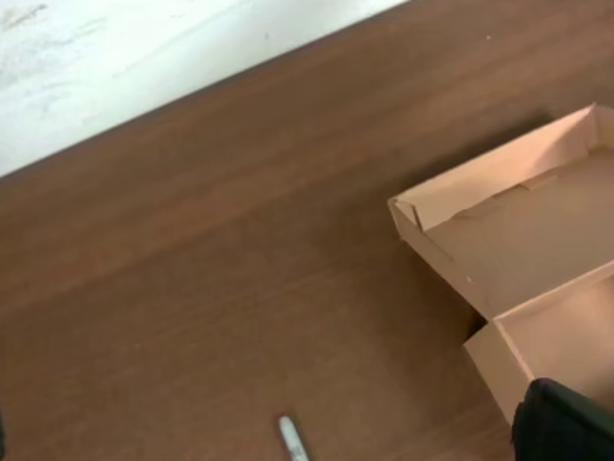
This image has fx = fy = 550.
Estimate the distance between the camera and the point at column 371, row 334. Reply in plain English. About 18.5 inches from the camera.
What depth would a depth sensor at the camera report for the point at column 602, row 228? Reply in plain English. Roughly 15.9 inches.
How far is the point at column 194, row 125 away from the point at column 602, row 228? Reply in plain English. My estimate is 14.6 inches.
